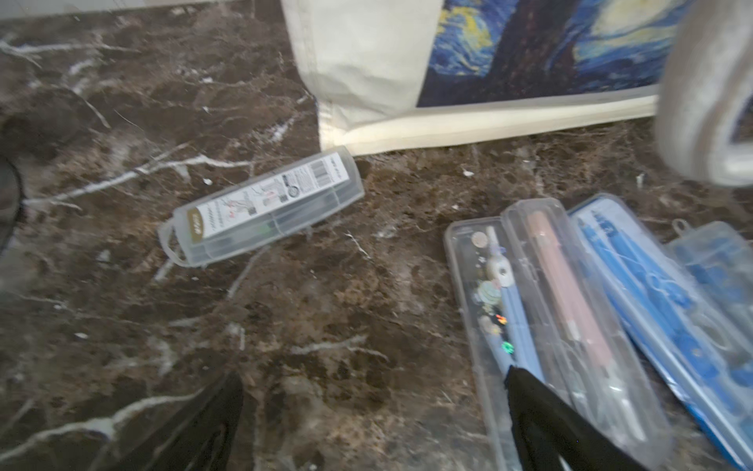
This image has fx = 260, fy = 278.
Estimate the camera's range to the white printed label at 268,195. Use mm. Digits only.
182
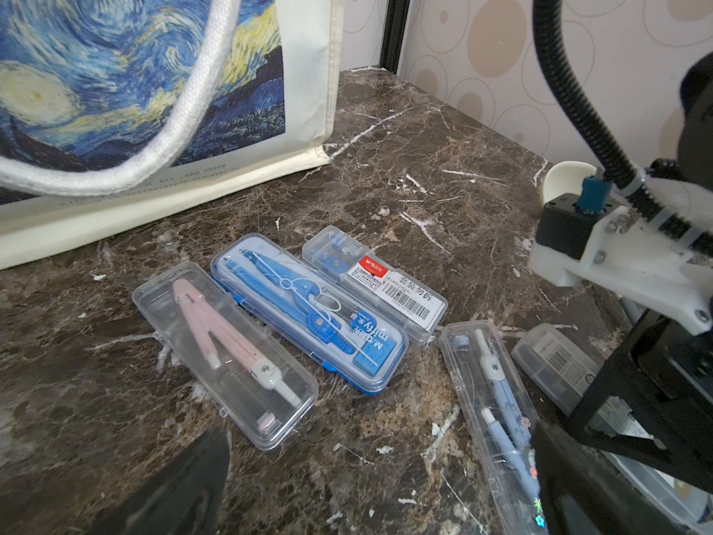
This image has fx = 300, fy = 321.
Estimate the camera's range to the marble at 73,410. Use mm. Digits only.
170
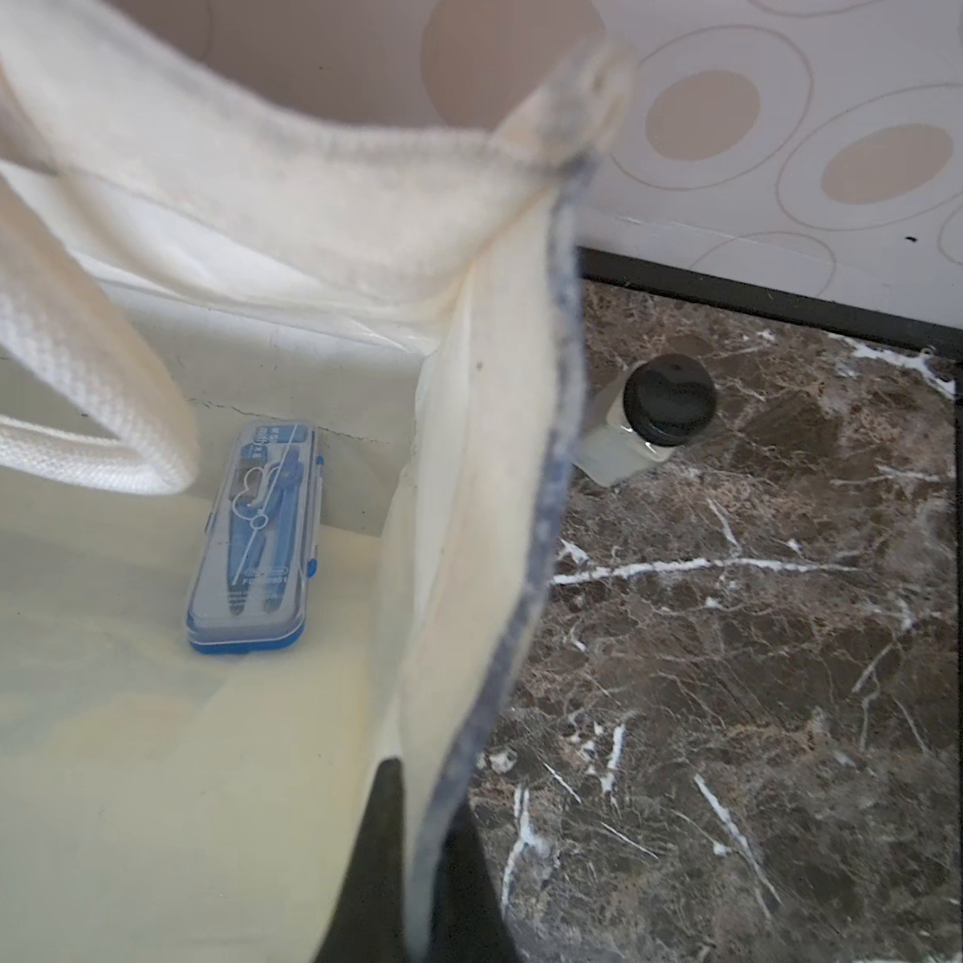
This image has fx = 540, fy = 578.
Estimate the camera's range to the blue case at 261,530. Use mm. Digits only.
261
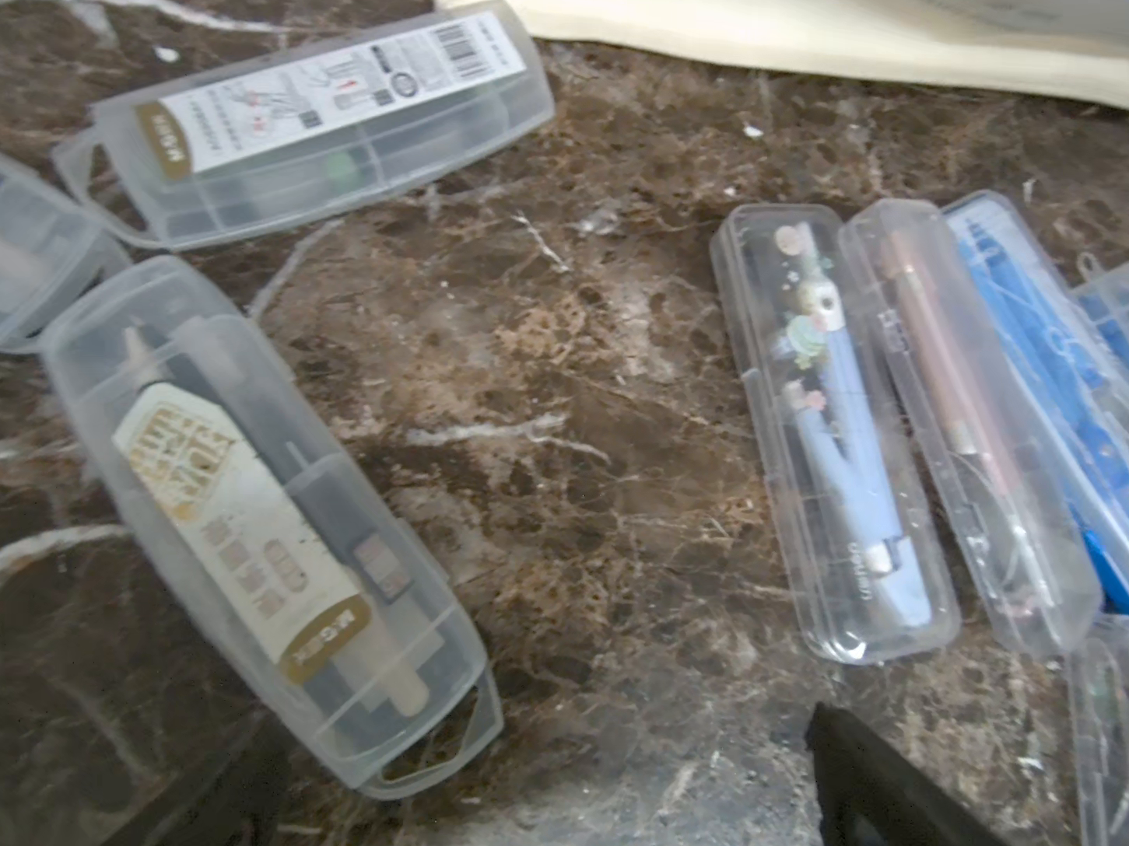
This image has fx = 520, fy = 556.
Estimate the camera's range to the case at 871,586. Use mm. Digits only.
151
